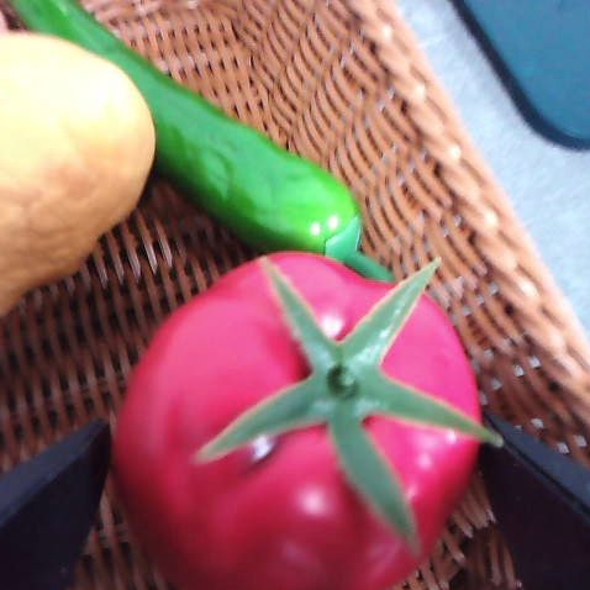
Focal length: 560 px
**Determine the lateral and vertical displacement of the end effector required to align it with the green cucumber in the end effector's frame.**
Jog 2.3 cm to the left and 4.7 cm up.

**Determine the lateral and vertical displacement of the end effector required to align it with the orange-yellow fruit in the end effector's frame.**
Jog 7.3 cm to the left and 5.1 cm up.

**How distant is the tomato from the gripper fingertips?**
Around 2.5 cm to the tomato.

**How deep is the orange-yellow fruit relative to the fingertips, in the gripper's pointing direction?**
It's 3.6 cm.

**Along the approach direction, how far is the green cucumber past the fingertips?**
It's 7.3 cm.

